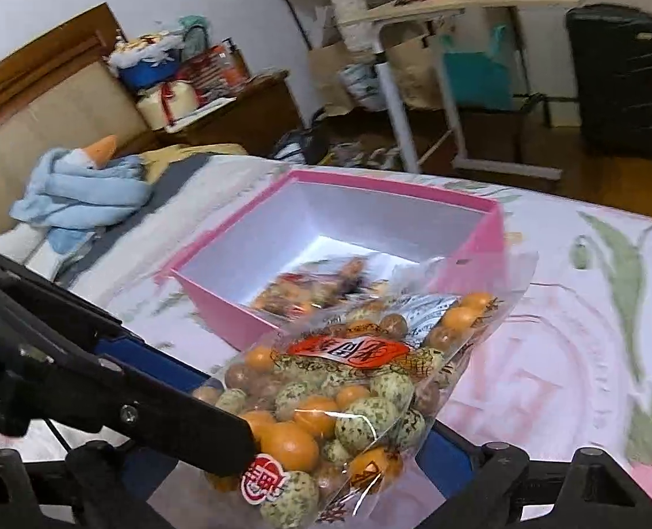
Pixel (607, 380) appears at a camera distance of 294 millimeters.
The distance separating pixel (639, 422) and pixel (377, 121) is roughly 1832 millimeters.
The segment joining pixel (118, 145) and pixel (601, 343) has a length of 1397 millimeters.
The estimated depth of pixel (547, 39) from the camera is 1312 millimeters.
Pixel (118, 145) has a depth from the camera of 1263 millimeters.
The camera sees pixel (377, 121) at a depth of 1910 millimeters.
